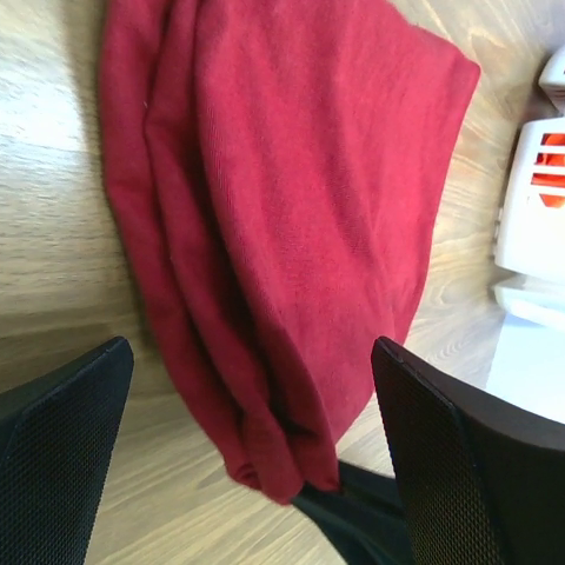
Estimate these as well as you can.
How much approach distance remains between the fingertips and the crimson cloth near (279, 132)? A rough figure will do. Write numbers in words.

Seven centimetres

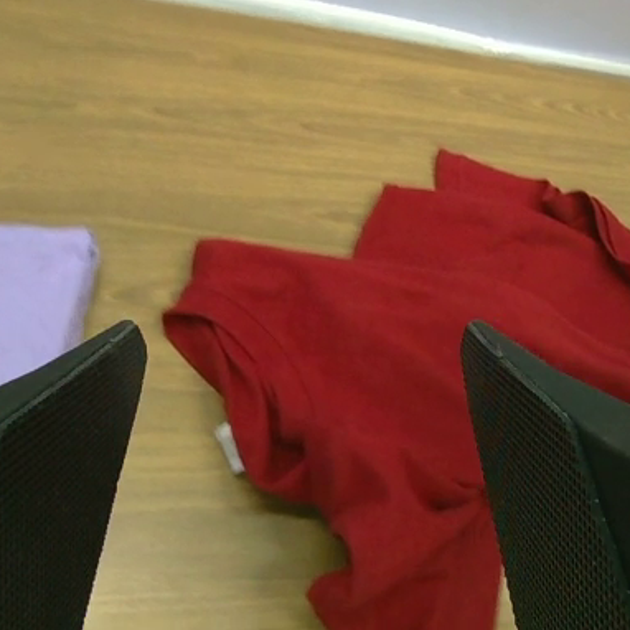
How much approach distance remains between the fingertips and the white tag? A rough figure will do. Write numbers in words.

Eight centimetres

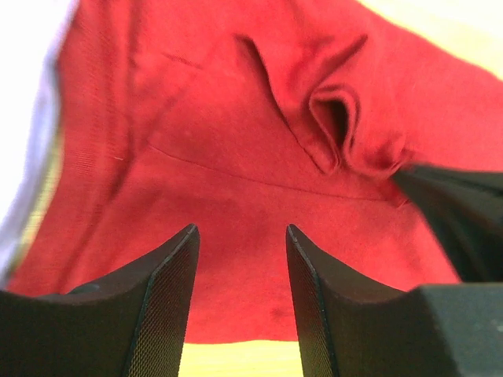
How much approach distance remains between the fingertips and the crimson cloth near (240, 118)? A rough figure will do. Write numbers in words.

Seven centimetres

